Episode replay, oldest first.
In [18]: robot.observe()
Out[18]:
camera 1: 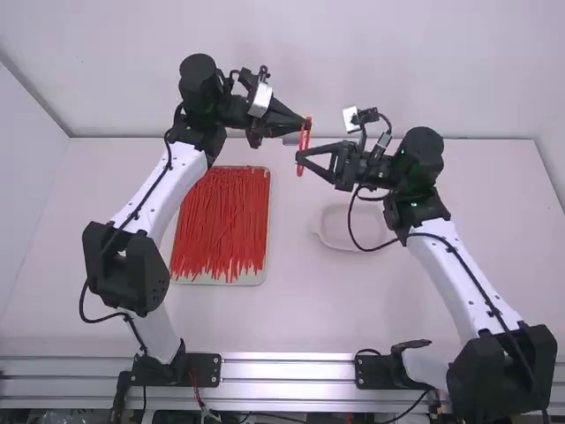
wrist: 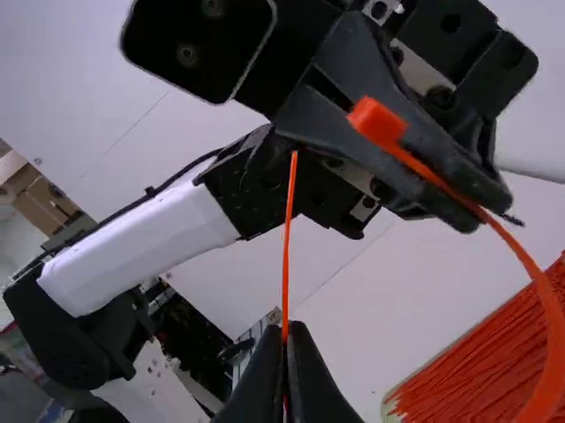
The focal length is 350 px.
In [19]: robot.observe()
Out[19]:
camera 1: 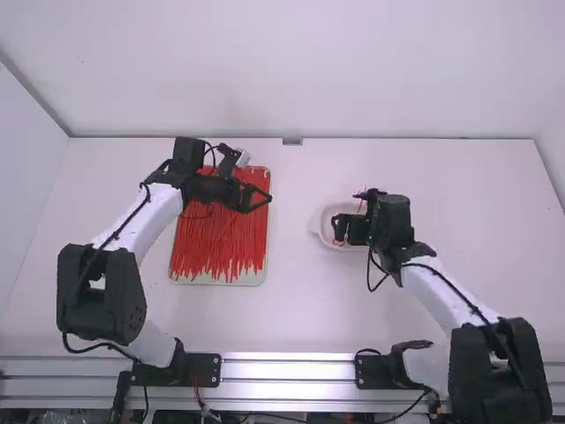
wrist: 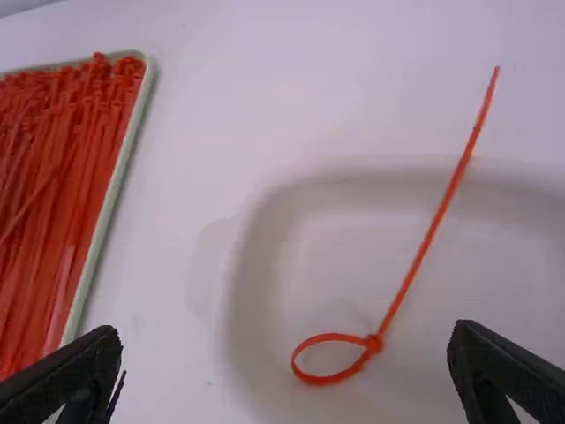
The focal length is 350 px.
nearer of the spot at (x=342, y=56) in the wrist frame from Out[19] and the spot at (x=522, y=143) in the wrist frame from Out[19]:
spot at (x=522, y=143) in the wrist frame from Out[19]
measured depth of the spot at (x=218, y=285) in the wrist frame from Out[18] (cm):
90
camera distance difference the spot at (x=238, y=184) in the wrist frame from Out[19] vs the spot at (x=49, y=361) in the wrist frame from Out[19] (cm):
19
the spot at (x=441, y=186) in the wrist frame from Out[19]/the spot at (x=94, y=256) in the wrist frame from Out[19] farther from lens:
spot at (x=94, y=256) in the wrist frame from Out[19]
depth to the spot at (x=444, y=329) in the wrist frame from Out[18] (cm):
56
